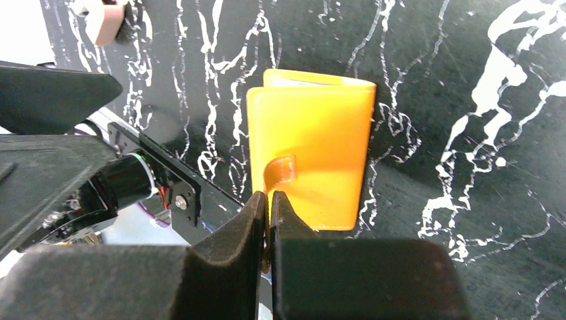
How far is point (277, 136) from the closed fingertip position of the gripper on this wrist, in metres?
0.040

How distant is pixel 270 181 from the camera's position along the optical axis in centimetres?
16.9

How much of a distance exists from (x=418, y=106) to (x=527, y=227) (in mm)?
86

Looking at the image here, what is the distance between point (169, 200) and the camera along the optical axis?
0.389m

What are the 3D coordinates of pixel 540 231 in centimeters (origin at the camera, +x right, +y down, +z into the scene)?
(13.4, 3.5, 14.9)

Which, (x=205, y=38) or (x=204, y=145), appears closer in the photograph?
(x=205, y=38)

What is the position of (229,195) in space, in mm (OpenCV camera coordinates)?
(-59, 35, 313)

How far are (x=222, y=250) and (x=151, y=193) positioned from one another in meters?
0.342

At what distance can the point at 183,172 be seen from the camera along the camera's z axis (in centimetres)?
35.2

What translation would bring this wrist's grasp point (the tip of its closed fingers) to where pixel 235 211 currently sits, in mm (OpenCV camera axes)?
(-45, 36, 168)

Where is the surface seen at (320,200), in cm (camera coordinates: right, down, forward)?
(2.5, 2.5, 19.6)

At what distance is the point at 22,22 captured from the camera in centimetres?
44.2

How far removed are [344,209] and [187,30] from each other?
0.204 meters

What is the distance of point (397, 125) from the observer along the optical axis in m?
0.174

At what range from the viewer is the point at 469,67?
143 mm

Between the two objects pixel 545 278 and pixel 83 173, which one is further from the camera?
pixel 545 278

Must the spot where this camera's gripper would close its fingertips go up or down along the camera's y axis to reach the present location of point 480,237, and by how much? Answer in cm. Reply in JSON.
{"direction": "down", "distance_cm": 2.6}

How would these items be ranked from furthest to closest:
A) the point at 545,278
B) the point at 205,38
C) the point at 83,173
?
the point at 205,38 > the point at 545,278 > the point at 83,173

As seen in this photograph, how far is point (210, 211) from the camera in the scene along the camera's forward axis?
0.349 meters

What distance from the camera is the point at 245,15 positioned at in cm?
21.2

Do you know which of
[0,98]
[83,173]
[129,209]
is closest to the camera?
[83,173]

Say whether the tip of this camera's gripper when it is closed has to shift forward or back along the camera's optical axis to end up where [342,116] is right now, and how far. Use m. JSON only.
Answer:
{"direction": "forward", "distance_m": 0.021}

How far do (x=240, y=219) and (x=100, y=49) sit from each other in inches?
14.87

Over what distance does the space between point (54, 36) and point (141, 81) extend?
23.4 centimetres

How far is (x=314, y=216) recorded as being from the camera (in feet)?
0.663

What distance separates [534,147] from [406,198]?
7.1 centimetres

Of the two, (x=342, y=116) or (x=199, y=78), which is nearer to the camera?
(x=342, y=116)
